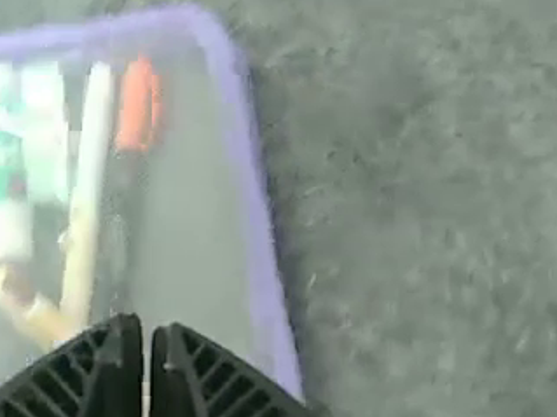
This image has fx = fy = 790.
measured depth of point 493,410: 28.8 cm
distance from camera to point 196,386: 11.2 cm
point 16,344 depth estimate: 30.3 cm
